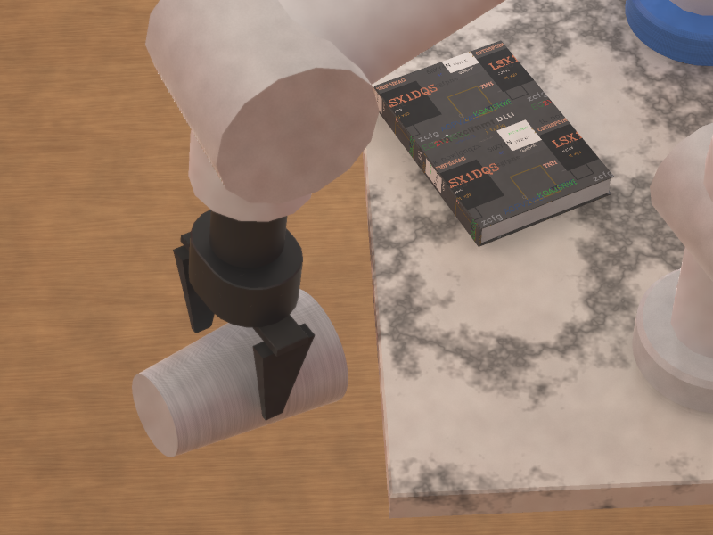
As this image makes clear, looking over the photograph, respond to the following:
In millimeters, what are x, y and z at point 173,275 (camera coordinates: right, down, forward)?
(-231, 11, 2307)

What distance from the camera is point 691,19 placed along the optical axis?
1.51 meters

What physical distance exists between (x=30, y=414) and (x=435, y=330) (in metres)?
0.94

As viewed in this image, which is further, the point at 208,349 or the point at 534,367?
the point at 534,367

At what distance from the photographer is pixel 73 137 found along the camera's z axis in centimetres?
246.7

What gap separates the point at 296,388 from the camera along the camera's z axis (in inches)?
42.55

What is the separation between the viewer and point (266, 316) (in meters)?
1.01

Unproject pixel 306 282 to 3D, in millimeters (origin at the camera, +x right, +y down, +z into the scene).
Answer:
(-63, 19, 2300)

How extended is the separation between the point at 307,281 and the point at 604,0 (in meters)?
0.81

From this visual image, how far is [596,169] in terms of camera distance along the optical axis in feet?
4.67

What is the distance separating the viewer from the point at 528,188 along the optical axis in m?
1.41

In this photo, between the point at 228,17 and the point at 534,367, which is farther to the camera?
the point at 534,367

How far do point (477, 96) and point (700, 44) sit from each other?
0.19 meters

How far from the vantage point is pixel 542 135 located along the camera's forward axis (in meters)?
1.45

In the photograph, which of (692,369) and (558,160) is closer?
(692,369)

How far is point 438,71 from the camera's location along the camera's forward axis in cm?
149.5

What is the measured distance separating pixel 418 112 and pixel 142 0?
49.81 inches
